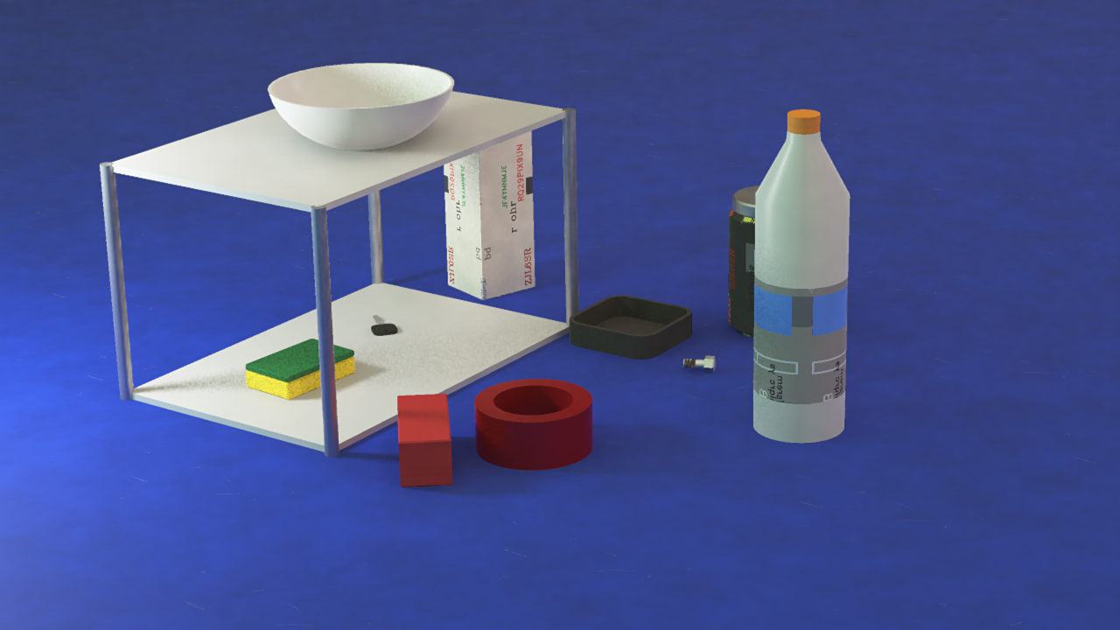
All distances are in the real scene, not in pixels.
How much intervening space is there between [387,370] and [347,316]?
176 millimetres

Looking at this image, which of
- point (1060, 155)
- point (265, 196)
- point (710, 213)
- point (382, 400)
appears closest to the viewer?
point (265, 196)

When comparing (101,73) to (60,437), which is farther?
(101,73)

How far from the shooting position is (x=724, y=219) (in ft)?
9.547

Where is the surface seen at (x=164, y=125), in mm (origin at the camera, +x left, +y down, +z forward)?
(568, -272, 3380)

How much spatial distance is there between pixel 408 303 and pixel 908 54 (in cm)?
135.9

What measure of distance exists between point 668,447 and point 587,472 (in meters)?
0.096

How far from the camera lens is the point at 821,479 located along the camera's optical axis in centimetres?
215.9

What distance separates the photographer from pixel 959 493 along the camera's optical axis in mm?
2122

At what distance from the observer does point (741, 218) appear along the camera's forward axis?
2476 mm

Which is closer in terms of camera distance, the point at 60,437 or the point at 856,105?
the point at 60,437

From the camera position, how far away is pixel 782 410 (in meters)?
2.233

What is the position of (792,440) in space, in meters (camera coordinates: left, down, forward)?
(-0.221, 0.119, 2.240)

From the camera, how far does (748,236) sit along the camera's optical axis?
2.471m

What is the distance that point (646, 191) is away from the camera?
9.938 ft

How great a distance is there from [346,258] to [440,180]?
333mm

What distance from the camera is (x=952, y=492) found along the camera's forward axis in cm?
212.6
